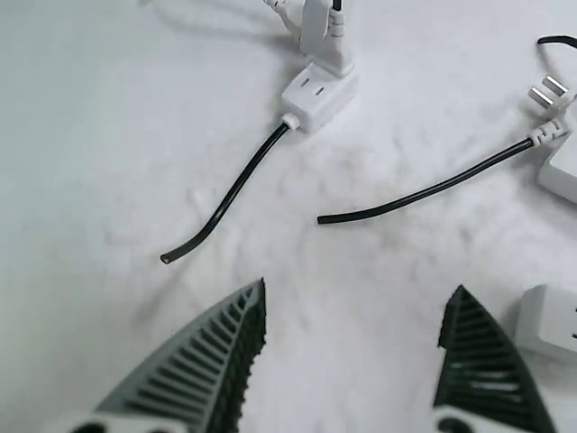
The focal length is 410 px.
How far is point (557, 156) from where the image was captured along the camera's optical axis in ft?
0.668

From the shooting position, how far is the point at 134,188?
0.235 metres

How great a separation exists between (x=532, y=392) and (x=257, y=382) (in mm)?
133

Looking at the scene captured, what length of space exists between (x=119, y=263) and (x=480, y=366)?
0.183 metres

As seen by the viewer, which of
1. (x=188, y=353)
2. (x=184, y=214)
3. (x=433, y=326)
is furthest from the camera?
(x=184, y=214)

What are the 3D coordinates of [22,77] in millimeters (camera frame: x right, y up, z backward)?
(-169, 89, -271)

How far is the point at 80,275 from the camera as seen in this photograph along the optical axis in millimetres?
220

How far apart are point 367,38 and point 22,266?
23.8 centimetres

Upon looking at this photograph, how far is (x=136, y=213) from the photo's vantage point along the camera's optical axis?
9.05 inches

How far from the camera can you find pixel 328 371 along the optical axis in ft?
0.633

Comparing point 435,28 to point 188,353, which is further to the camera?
point 435,28

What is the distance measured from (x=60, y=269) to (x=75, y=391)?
0.063 meters

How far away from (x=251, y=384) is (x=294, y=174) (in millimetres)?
110

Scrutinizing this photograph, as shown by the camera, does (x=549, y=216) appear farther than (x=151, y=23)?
No

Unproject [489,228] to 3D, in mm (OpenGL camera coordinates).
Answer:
(107, -9, -209)

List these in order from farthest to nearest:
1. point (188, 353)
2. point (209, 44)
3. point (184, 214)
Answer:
1. point (209, 44)
2. point (184, 214)
3. point (188, 353)

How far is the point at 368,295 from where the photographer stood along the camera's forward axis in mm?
203

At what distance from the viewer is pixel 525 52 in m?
0.238

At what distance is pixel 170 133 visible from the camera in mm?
246

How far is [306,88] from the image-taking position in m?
0.232

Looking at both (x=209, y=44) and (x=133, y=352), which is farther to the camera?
(x=209, y=44)

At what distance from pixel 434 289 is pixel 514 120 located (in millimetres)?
106

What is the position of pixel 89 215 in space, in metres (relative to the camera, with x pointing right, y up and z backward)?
(-0.107, -0.002, -0.232)
